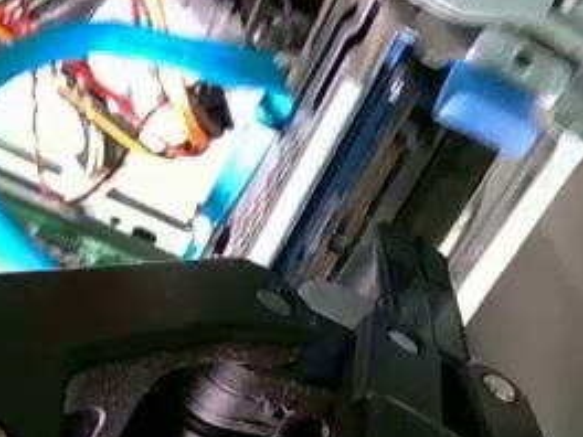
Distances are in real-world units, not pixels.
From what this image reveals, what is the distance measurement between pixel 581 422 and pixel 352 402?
136 mm

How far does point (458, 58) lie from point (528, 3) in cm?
1.8

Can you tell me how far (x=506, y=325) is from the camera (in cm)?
28.8

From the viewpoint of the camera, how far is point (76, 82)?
238mm

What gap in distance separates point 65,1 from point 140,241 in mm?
108

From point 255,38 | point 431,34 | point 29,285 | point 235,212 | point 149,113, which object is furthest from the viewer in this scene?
point 149,113

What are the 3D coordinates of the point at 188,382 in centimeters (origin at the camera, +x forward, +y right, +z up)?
(10.7, -1.3, -2.0)

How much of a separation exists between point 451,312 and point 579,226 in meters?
0.144

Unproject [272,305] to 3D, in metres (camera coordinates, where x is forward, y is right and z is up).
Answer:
(0.113, -0.002, -0.011)

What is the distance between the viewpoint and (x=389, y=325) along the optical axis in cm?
12.1

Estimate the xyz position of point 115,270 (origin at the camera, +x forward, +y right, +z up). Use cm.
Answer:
(10.4, -2.0, -0.6)

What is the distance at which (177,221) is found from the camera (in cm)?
32.4

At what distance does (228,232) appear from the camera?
0.778 feet

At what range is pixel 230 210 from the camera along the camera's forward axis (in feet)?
0.801

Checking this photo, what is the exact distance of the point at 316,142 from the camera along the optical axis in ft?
0.542

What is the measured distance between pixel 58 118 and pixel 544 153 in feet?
0.649

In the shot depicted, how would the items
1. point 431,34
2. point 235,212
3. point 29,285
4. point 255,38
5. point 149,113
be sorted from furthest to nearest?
point 149,113 → point 255,38 → point 235,212 → point 431,34 → point 29,285

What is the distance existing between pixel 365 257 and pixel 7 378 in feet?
0.289

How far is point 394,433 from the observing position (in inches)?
3.58

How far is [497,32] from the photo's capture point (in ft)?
0.471

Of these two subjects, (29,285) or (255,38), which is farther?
(255,38)

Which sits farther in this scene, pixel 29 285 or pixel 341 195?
pixel 341 195

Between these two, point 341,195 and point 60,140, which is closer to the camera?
point 341,195
